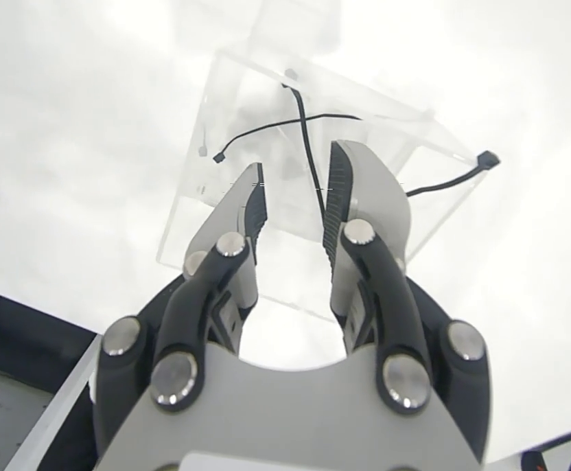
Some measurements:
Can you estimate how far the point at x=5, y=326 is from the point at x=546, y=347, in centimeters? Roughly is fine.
~77 cm

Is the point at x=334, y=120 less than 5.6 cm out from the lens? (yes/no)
No

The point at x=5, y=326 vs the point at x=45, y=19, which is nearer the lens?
The point at x=45, y=19

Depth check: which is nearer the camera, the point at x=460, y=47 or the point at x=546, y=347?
The point at x=460, y=47

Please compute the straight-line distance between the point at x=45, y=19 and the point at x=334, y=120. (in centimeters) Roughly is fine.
~13 cm

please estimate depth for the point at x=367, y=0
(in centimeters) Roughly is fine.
~10 cm

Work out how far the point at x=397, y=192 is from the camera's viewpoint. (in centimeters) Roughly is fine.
~9 cm

